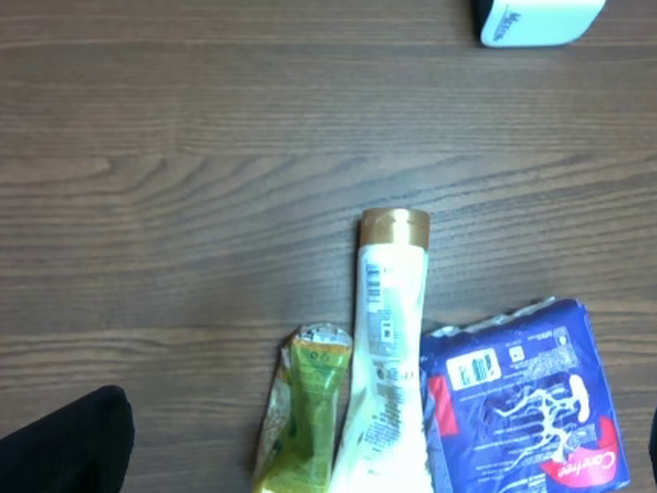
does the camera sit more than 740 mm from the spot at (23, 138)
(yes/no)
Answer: no
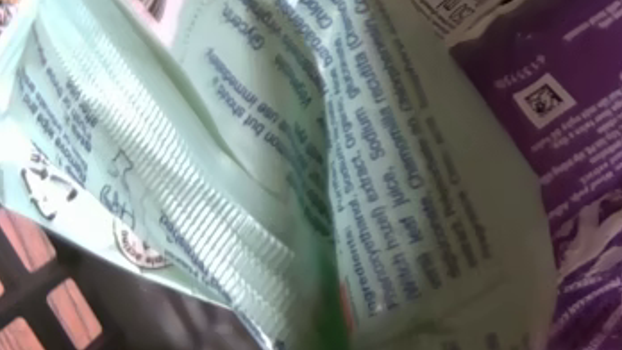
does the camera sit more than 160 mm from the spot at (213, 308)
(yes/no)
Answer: yes
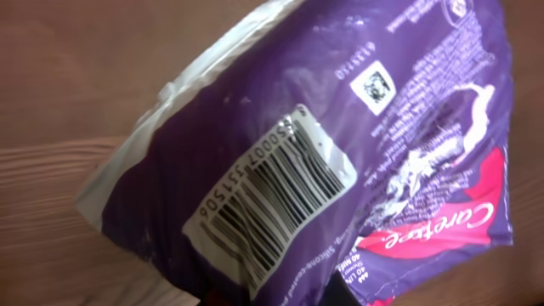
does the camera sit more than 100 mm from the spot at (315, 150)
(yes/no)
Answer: no
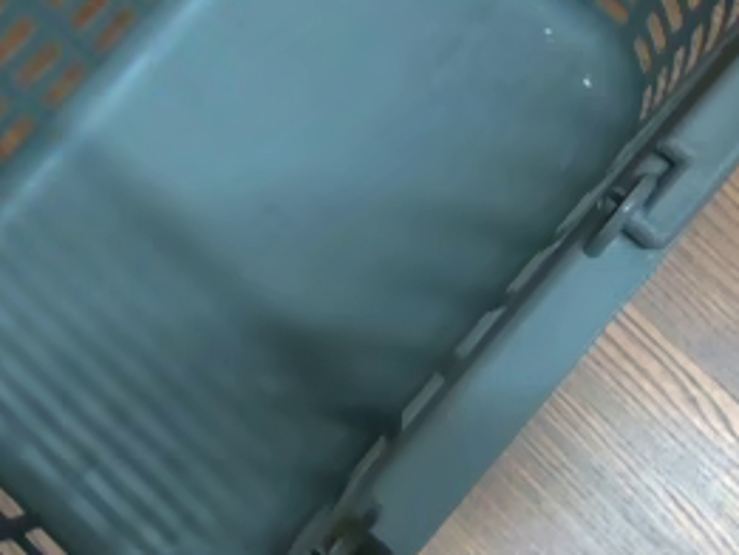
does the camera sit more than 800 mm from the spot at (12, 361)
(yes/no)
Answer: no
